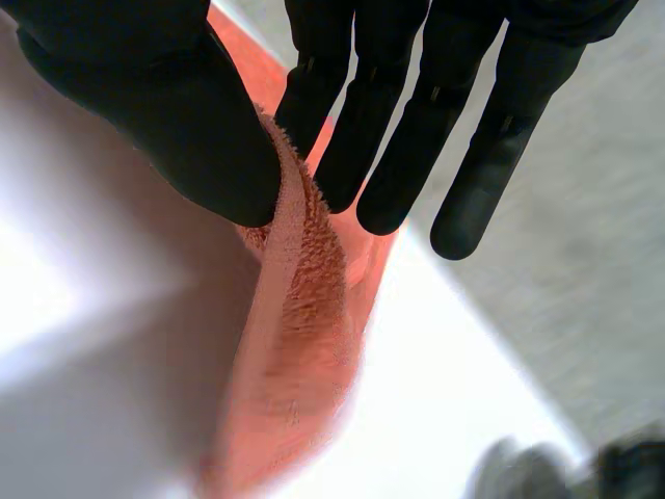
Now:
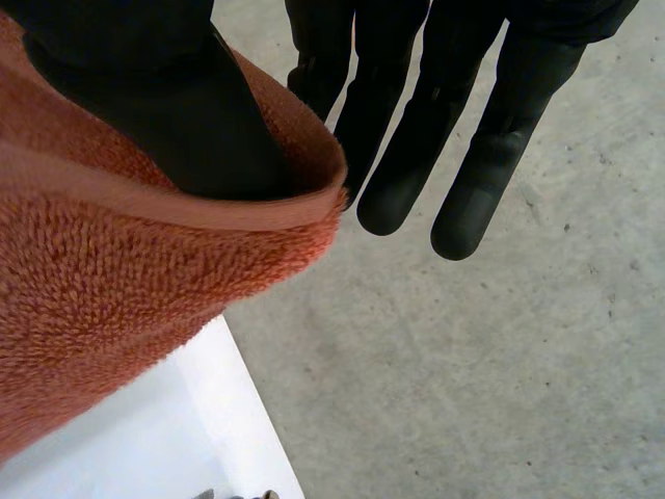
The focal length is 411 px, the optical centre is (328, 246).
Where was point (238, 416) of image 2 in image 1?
[478, 351]
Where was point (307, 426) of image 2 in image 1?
[561, 355]
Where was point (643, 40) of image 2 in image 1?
out of view
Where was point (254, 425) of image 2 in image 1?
[496, 362]
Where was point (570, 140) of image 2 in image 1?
out of view
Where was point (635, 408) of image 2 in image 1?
out of view
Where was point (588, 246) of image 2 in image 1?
out of view
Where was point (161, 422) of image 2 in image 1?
[414, 360]
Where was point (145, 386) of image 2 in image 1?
[381, 317]
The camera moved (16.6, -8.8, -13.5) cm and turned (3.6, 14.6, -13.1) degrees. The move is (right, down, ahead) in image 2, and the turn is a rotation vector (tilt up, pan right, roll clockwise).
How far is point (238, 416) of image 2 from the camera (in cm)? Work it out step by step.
Same point in image 1: (478, 351)
Lens distortion: small
Corrected for the turn = (478, 351) rotated by (-3.6, -14.6, 13.1) degrees = (341, 392)
Disparity in x = 341 − 238 = 103 px
Pixels from centre = 341 − 328 = 13 px
Depth = (focal length × move right − pixels from centre × move ahead) / disparity = (411 × 16.6 − 13 × (-13.5)) / 103 = (6822.6 − (-175.5)) / 103 = 6998.1 / 103 = 67.9 cm
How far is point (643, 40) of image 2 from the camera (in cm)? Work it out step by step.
Same point in image 1: out of view, so can't triangulate
Depth by eye ≈ 59.6 cm
